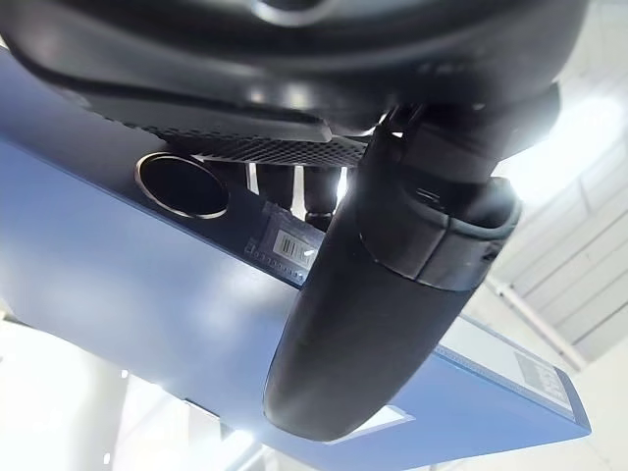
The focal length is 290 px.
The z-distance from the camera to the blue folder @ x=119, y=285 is 12 cm.
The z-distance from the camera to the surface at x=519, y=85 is 5 cm.
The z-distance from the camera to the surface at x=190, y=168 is 9 cm.
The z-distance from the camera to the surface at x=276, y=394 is 8 cm.
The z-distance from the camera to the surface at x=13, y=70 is 9 cm.
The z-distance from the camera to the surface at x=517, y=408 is 13 cm.
